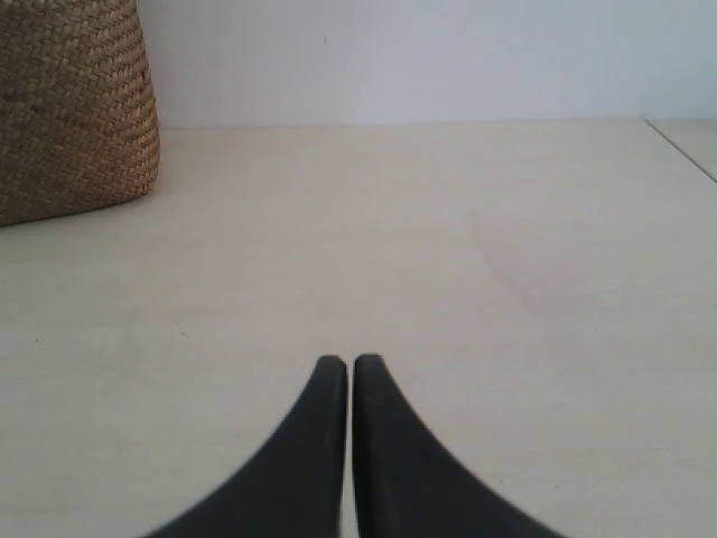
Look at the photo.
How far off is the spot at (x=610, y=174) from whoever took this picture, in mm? The camera is 556 mm from the spot at (x=610, y=174).
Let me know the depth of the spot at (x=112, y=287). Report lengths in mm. Somewhere near 421 mm.
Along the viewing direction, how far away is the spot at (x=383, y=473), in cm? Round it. 7 cm.
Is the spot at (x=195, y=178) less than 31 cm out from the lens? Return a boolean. False
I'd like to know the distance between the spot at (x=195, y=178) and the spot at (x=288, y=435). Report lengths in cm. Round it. ~51 cm
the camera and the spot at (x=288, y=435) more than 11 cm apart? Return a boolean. False
